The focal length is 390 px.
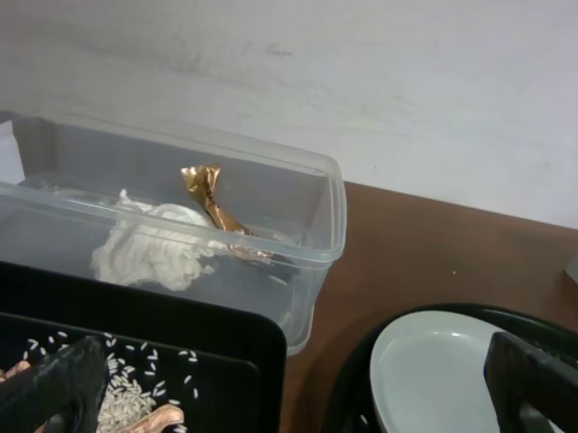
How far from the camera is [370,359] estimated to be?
0.296 meters

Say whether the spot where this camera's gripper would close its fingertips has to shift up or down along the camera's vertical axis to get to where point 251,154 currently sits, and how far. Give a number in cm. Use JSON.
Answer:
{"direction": "up", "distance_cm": 10.1}

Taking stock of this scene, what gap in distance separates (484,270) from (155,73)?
0.528 m

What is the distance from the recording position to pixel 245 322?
0.921 feet

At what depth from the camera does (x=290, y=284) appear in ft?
0.907

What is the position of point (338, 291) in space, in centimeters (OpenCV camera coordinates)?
(5.1, 7.7, 39.6)

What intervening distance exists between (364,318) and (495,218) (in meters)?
0.394

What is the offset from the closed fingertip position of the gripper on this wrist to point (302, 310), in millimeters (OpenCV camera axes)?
(9, 37, 198)

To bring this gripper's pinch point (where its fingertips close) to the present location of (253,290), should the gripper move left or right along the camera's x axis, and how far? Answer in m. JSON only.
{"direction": "left", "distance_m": 0.028}

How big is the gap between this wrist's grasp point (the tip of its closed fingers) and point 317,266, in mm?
161

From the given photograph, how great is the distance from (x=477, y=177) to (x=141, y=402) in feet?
1.913

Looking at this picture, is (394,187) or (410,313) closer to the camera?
(410,313)

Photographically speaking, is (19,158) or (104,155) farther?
(104,155)

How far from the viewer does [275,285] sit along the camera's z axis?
286mm

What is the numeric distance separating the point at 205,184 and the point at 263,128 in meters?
0.228

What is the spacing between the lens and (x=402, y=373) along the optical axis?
31.2 cm

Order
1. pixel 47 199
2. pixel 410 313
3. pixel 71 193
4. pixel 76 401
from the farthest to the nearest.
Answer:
pixel 71 193 > pixel 410 313 > pixel 47 199 > pixel 76 401

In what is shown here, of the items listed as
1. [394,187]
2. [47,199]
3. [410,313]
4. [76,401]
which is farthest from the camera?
[394,187]

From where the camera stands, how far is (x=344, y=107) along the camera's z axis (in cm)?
58.3

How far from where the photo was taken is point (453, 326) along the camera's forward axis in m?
0.358

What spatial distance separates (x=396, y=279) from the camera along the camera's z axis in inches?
17.04

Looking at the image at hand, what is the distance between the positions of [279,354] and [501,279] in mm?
343

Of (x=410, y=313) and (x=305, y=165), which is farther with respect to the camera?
(x=305, y=165)

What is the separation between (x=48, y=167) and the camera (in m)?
0.436

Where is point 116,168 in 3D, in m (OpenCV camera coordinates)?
(-0.193, -0.053, 0.442)

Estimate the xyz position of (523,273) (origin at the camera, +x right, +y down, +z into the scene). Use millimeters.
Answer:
(307, 75, 500)

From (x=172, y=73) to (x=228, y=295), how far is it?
39.5 centimetres
